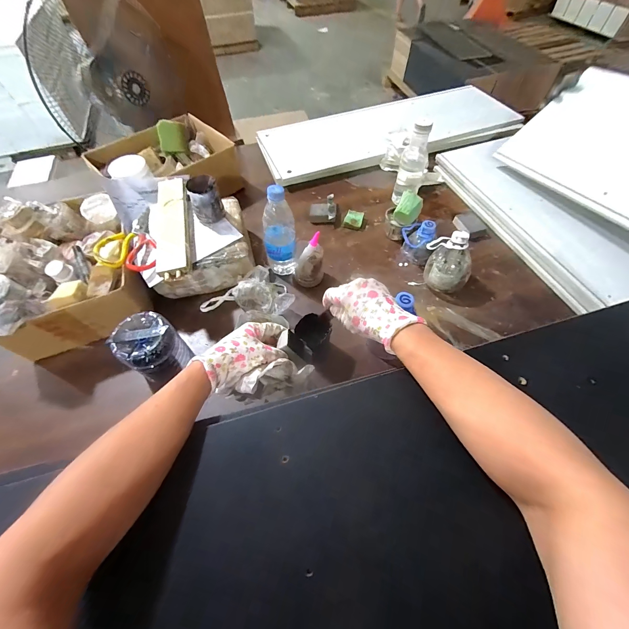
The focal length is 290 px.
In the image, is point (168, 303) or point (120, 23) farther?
point (120, 23)

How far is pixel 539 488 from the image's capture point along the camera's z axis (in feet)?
0.786

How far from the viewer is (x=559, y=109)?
0.752 meters

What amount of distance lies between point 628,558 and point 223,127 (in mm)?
1801

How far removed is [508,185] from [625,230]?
274 millimetres

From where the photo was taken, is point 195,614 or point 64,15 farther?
point 64,15

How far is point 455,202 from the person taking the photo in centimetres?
80.9

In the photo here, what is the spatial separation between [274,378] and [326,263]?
380mm

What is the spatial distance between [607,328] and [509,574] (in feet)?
1.035

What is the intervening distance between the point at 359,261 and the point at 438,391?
44.5 centimetres

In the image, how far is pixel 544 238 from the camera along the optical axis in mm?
708

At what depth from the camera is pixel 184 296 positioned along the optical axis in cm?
64.3

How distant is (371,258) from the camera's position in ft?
2.327

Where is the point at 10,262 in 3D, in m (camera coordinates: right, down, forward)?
(-0.604, -0.103, 0.580)

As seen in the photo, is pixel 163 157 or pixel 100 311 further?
pixel 163 157

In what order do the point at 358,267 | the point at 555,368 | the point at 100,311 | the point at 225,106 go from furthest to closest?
the point at 225,106
the point at 358,267
the point at 100,311
the point at 555,368

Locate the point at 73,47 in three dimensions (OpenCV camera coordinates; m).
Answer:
(-0.733, -0.811, 0.886)

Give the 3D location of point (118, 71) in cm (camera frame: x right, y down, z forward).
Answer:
(-60.3, -74.6, 89.6)

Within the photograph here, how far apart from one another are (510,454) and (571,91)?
0.976 m

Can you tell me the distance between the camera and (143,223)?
2.098 feet

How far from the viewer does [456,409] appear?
0.995ft

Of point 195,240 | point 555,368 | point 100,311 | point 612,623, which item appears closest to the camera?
point 612,623

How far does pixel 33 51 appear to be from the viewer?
0.808 meters
